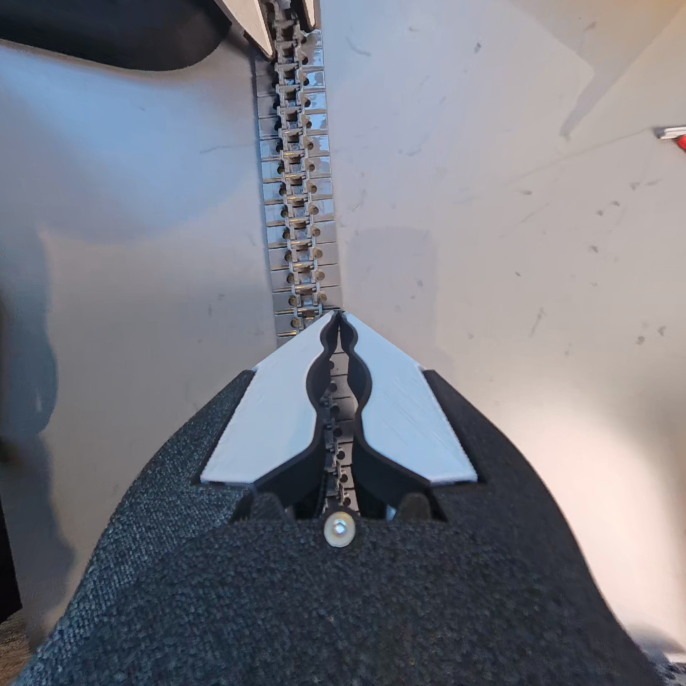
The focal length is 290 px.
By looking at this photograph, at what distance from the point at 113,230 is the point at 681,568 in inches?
13.98

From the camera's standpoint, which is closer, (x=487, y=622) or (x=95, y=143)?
(x=487, y=622)

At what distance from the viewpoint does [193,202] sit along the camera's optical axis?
162 millimetres

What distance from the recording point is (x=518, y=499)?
6.0 cm

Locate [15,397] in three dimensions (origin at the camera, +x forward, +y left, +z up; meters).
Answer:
(0.160, 0.182, -0.031)

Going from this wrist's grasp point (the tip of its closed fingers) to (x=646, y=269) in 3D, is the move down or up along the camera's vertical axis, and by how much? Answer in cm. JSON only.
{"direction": "up", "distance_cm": 2.5}

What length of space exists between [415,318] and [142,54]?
8.11 inches

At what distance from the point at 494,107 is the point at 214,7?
0.16 metres

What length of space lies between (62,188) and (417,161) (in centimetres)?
20.1

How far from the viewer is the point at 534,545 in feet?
0.17

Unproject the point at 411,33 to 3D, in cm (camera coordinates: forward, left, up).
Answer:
(16.1, -3.8, 17.4)

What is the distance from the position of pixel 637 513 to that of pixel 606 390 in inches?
2.59

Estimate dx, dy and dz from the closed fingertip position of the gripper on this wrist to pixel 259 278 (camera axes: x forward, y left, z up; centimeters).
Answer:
(0.7, 4.7, 2.1)

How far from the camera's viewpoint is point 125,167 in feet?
0.54

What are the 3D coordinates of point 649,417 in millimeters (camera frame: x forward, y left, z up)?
(153, -162, -40)

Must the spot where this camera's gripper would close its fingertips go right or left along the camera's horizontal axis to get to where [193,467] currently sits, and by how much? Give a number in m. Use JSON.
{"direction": "left", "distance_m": 0.034}

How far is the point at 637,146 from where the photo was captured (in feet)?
0.51

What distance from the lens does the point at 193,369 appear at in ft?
0.52

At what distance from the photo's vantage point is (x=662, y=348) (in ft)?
0.50

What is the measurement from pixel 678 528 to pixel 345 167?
0.859 feet

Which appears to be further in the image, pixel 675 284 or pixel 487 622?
pixel 675 284

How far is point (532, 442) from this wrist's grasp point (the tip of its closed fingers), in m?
0.12

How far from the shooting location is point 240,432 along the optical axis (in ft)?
0.24

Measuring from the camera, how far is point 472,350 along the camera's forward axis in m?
0.16
